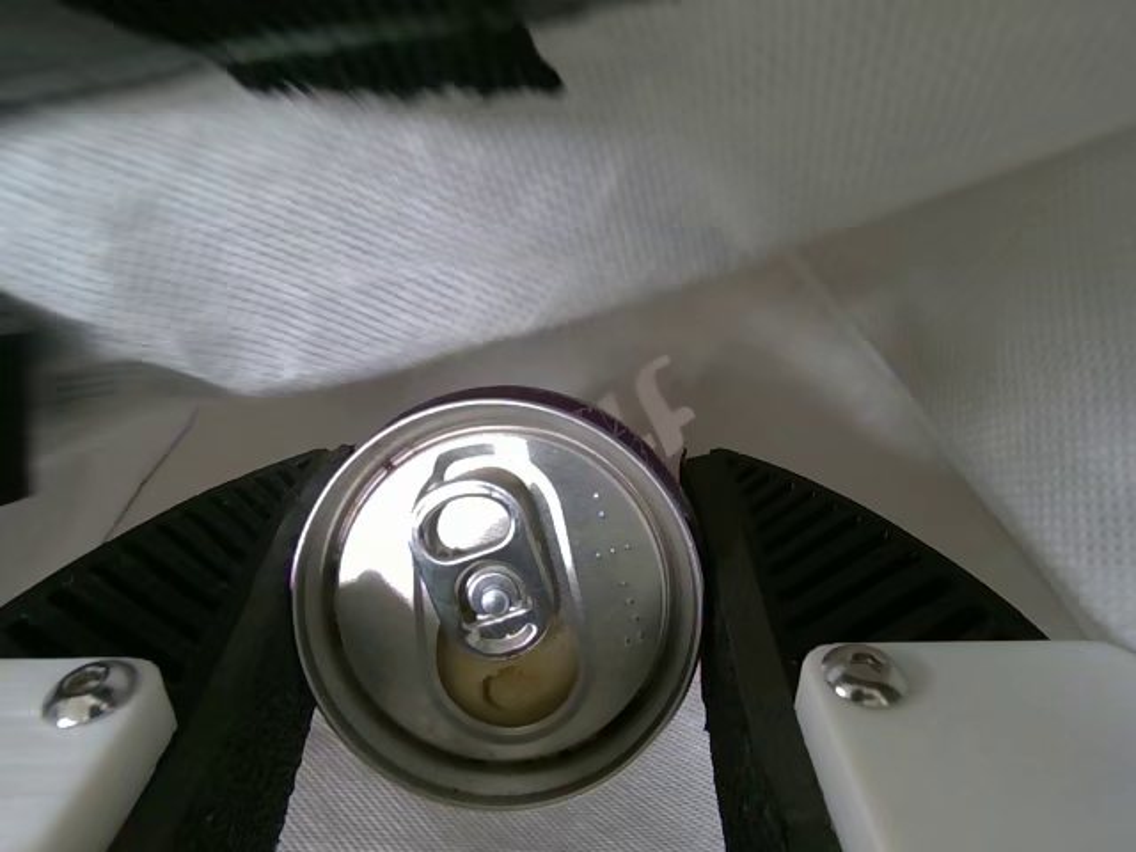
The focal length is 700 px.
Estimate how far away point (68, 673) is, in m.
0.064
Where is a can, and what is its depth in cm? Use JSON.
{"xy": [499, 577], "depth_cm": 8.9}
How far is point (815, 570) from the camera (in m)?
0.085
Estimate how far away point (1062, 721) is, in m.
0.058
